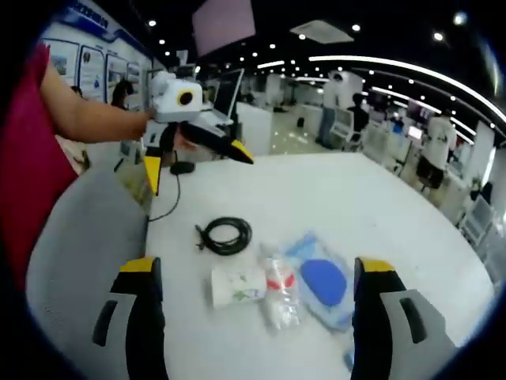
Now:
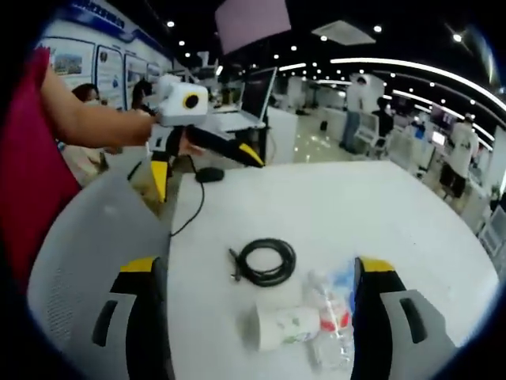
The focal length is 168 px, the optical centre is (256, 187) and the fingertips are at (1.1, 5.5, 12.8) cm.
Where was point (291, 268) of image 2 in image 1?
[247, 241]
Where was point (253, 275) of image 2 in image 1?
[214, 246]
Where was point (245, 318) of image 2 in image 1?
[206, 280]
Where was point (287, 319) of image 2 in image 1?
[236, 276]
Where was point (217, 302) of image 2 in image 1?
[183, 267]
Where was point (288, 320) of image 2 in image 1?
[236, 276]
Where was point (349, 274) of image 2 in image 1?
[300, 247]
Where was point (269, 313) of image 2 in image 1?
[221, 269]
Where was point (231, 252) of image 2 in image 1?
[196, 228]
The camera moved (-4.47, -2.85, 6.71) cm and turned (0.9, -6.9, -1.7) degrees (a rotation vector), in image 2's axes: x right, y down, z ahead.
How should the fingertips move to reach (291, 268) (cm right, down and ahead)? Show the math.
Same point in image 1: (247, 241)
Lens distortion: too large to triangulate
Depth ≈ 27.0 cm
Right of the camera ≈ 6.4 cm
Down from the camera ≈ 14.6 cm
Offset = (right, down, depth) - fingertips = (6.4, 14.6, 27.0) - (1.1, 5.5, 12.8) = (5.3, 9.1, 14.2) cm
Would closing now pinch that exact spot? no
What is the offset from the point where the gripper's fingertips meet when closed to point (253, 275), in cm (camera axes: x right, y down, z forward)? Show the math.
Same point in image 1: (214, 246)
Lens distortion: too large to triangulate
Depth ≈ 25.3 cm
Right of the camera ≈ -0.5 cm
Down from the camera ≈ 14.8 cm
Offset = (right, down, depth) - fingertips = (-0.5, 14.8, 25.3) - (1.1, 5.5, 12.8) = (-1.6, 9.3, 12.5) cm
Would closing now pinch that exact spot? no
